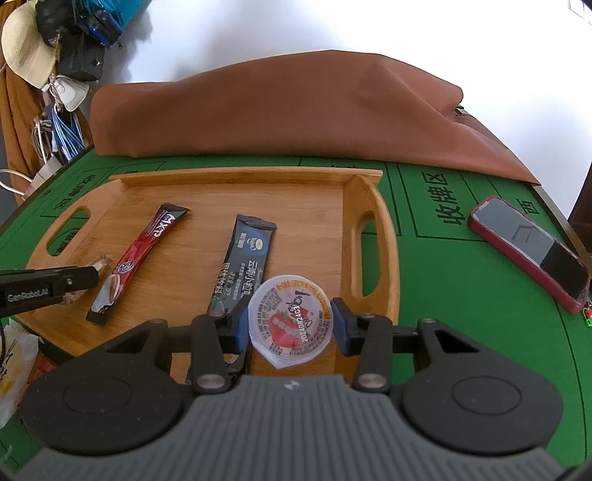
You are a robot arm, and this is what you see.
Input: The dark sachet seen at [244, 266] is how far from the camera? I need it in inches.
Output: 7.9 in, roughly.
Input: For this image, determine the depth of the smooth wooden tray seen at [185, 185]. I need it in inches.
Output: About 12.7 in from the camera.
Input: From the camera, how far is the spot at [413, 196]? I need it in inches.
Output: Approximately 11.6 in.
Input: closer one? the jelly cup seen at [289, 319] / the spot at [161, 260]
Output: The jelly cup seen at [289, 319] is nearer the lens.
